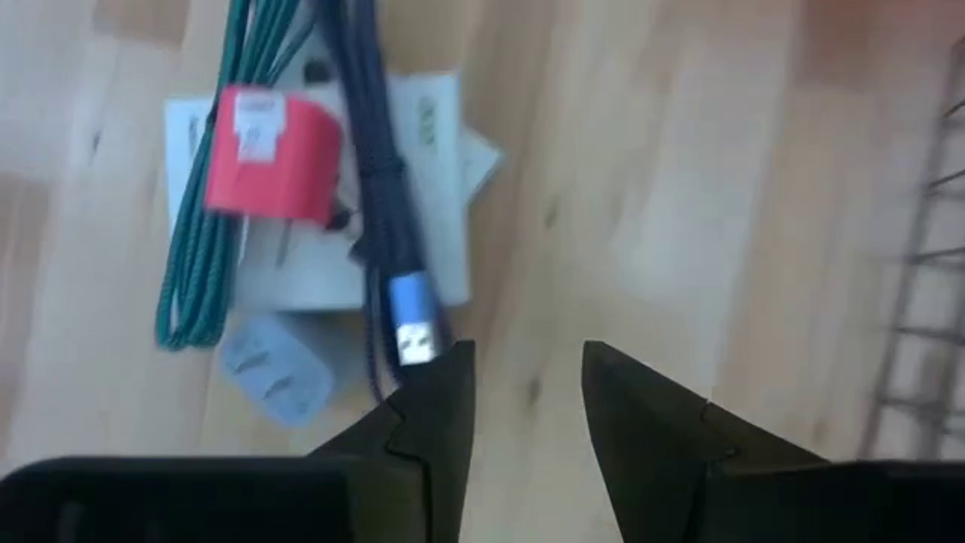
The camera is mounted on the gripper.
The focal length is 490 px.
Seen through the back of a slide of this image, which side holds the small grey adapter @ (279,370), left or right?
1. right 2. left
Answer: 1
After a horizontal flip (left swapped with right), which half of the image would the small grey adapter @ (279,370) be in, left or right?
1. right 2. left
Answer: 1
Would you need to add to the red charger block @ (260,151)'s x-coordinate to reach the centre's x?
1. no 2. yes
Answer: 2
